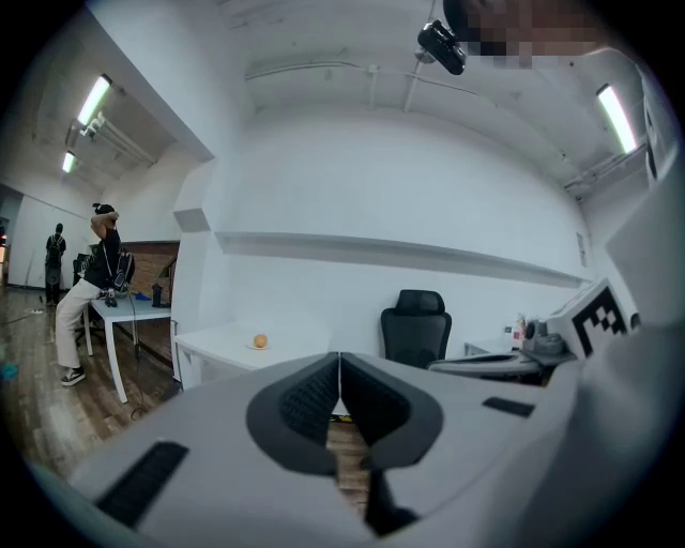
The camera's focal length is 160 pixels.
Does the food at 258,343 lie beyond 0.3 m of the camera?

yes

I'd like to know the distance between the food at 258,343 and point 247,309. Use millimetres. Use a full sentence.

The distance of the food at 258,343 from point 247,309 is about 555 mm.

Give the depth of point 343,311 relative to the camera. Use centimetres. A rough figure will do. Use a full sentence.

The camera sees point 343,311 at a depth of 120 cm.

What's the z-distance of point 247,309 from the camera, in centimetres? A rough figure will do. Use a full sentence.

The camera is separated from point 247,309 by 121 cm.

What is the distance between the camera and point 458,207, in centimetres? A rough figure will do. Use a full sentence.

The z-distance from the camera to point 458,207 is 111 cm.

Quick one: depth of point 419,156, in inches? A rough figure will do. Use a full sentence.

Measured from the camera, point 419,156 is 46 in away.

